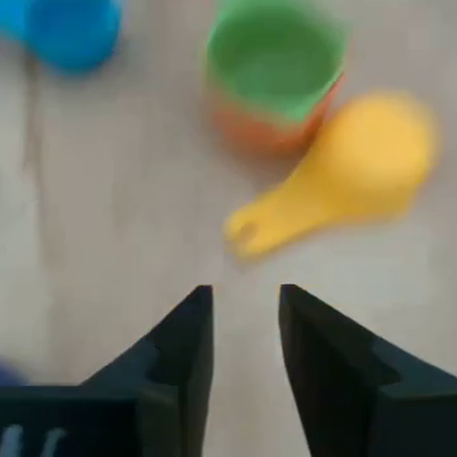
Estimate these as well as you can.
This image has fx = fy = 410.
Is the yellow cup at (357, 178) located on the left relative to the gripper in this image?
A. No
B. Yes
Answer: A
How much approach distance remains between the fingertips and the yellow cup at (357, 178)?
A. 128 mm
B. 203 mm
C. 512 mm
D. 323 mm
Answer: A
